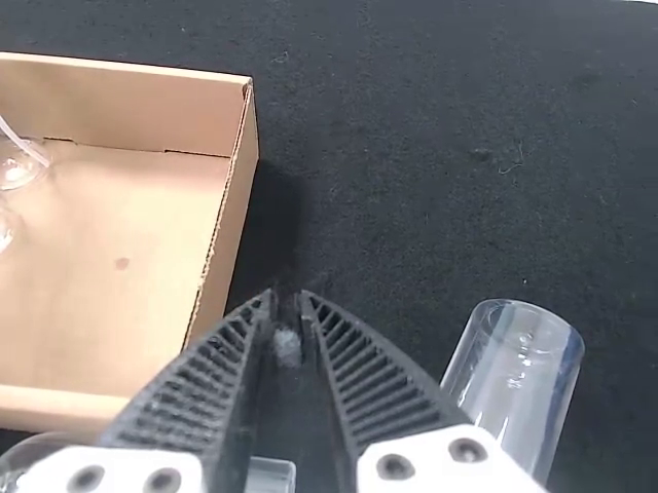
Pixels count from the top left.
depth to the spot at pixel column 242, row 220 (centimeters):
22.4
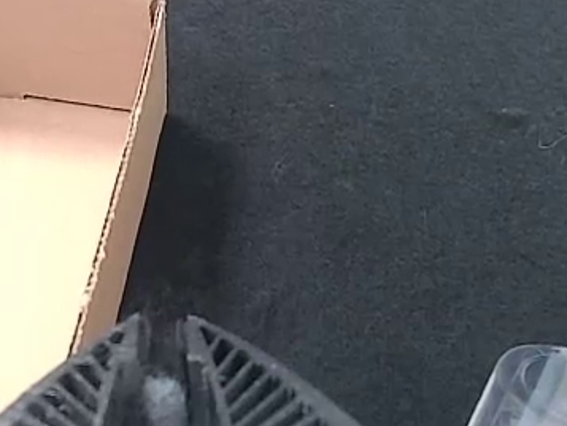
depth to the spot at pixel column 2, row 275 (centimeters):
21.3
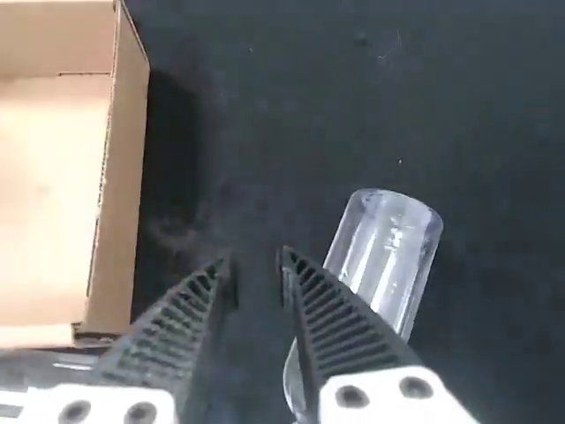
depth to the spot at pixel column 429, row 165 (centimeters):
21.3
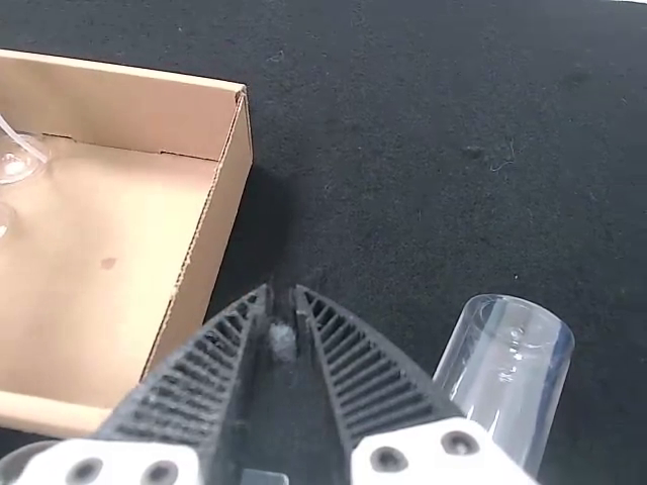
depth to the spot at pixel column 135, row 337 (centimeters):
19.9
